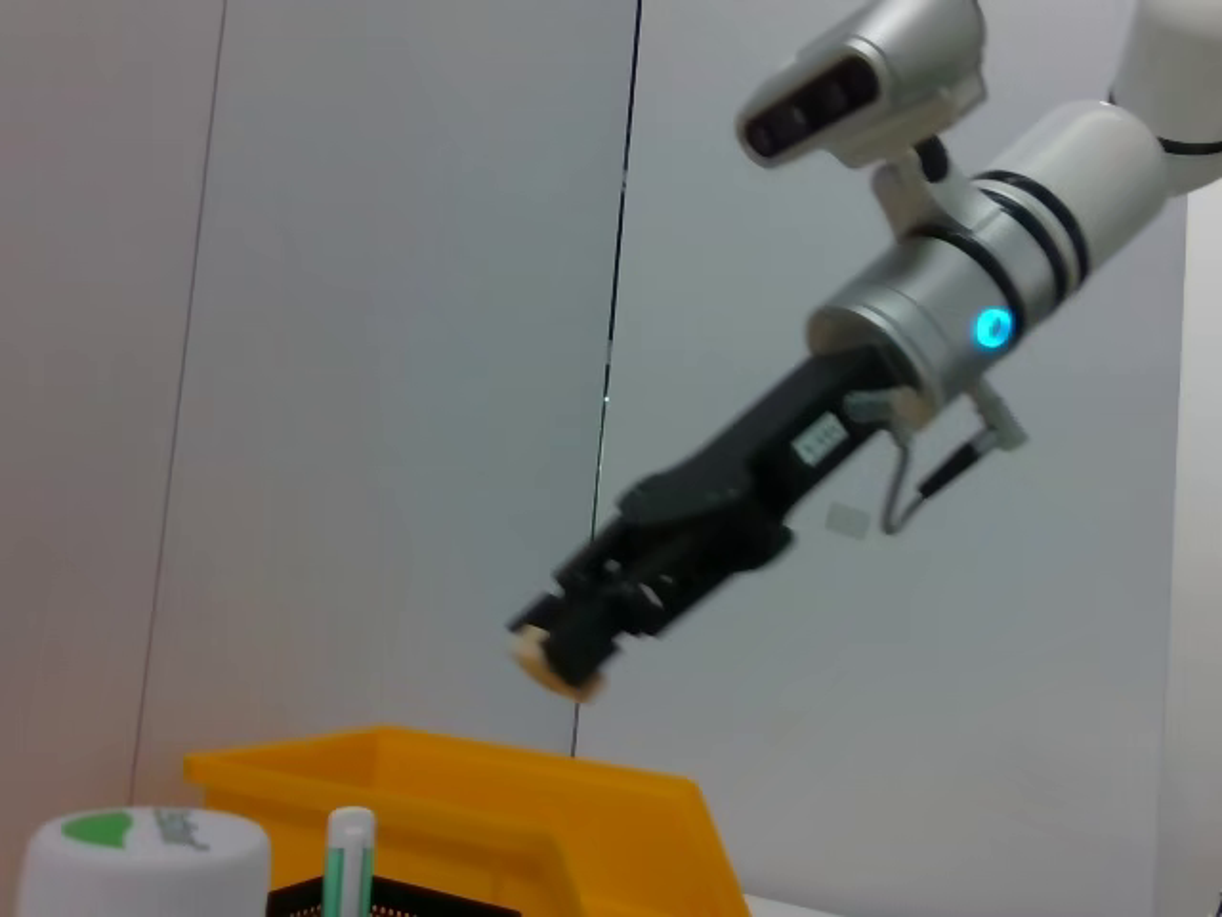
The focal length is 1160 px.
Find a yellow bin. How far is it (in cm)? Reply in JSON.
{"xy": [541, 835], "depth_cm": 41.9}
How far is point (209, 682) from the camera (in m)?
0.578
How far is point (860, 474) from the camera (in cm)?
81.4
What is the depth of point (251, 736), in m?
0.603
